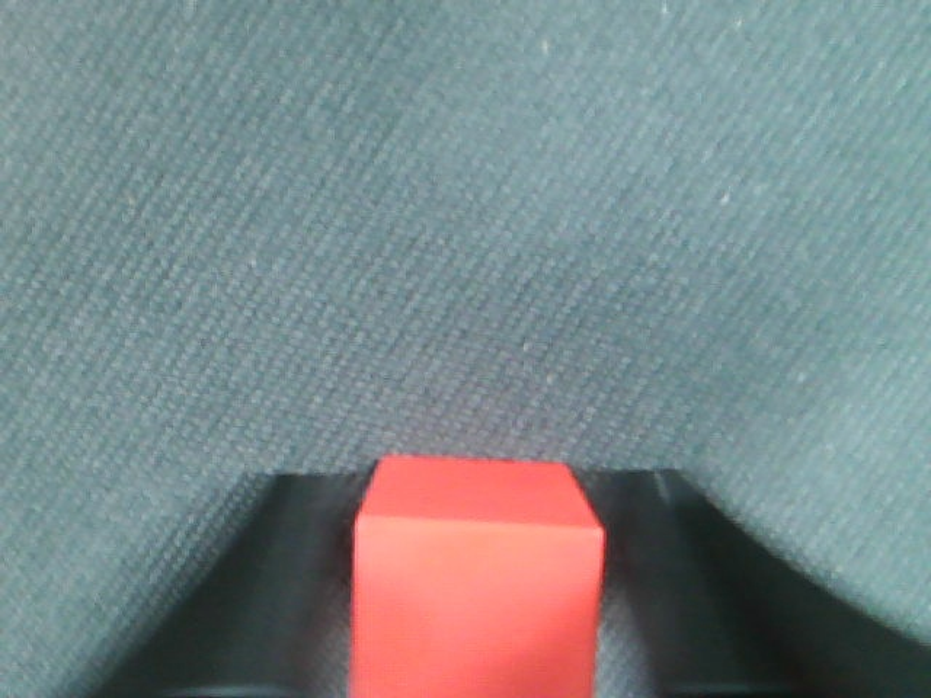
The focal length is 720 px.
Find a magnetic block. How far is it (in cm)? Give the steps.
Position in the image: (480, 553)
Endpoints: (354, 576), (601, 581)
Apparent span = √((601 - 354)² + (581 - 576)²) = 247 px
Physical span ≈ 3.1 cm
Depth = focal length × physical span / apparent span = 720 × 3.1 / 247 = 9.0 cm
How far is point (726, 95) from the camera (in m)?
0.125
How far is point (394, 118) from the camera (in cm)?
12.2
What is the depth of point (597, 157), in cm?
12.5
